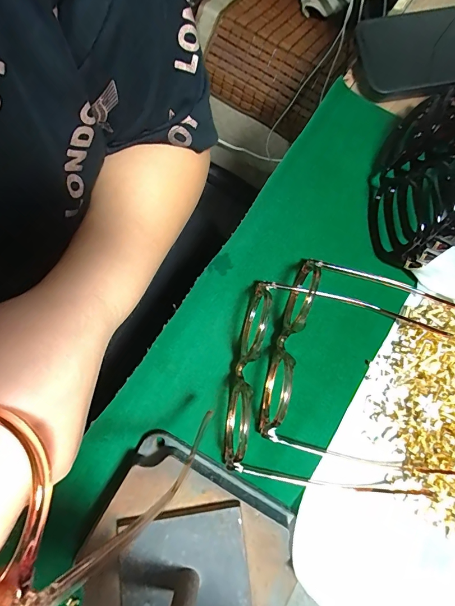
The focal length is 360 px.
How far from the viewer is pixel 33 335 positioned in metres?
0.146

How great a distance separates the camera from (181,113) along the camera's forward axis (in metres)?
0.232

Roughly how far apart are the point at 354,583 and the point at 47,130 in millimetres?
354

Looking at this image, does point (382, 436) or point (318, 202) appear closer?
point (382, 436)

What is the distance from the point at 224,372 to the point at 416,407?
0.149m

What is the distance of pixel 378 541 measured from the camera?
270mm

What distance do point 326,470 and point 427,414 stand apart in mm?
87

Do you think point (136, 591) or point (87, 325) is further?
point (136, 591)

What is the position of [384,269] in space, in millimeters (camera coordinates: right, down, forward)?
(130, -28, 293)

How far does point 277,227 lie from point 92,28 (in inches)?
7.32

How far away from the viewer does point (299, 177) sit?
1.020ft

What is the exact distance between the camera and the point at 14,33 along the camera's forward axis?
139 mm

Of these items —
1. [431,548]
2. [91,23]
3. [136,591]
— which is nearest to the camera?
[91,23]

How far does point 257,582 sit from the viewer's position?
0.232m

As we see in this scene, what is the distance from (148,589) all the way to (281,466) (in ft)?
0.377

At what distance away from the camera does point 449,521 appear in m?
0.259

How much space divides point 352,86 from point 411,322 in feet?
0.741

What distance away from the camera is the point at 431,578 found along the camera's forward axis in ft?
0.867

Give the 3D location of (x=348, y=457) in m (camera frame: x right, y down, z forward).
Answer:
(0.091, 0.116, 0.271)

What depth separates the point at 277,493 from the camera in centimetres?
26.9

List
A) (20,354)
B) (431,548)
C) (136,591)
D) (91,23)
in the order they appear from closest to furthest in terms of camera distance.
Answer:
(20,354) → (91,23) → (136,591) → (431,548)

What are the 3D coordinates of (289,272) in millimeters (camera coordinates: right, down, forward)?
(53, -26, 299)

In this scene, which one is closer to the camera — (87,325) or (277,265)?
(87,325)
